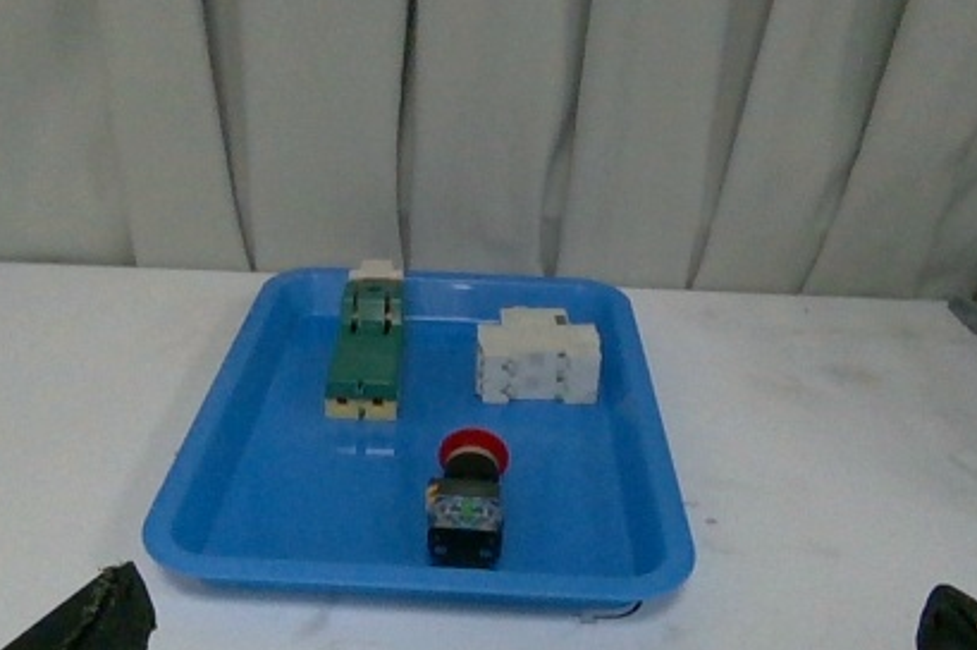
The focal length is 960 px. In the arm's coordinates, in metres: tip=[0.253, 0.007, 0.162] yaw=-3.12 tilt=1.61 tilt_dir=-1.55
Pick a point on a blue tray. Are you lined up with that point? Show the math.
Blue tray: at (268, 510)
Going straight down, the gripper lands: below the picture
Gap right in the picture ≈ -0.092 m
Gap up in the picture ≈ 0.345 m
Picture right, in the arm's axes = (cos(yaw), sin(yaw)) = (cos(-3.12), sin(-3.12)) = (-1.000, -0.022)
Picture up, in the arm's axes = (-sin(yaw), cos(yaw)) = (0.022, -1.000)
Move = gap right × picture right + gap up × picture up = -0.092 × (-1.000, -0.022) + 0.345 × (0.022, -1.000) = (0.100, -0.343) m
New position = tip + move = (0.253, 0.007) + (0.100, -0.343) = (0.353, -0.336) m
Length of the move = √(0.100² + (-0.343)²) = 0.357 m
Lined up (within 0.02 m)? 0.357 ≥ 0.02, so no
